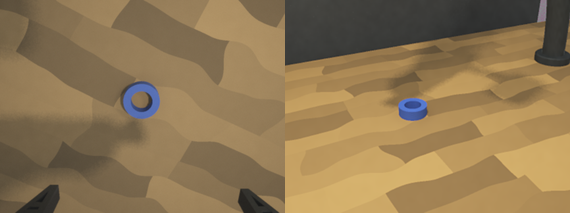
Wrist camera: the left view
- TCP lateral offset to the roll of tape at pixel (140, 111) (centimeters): left: 0.6
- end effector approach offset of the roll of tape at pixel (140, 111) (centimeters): 21.0
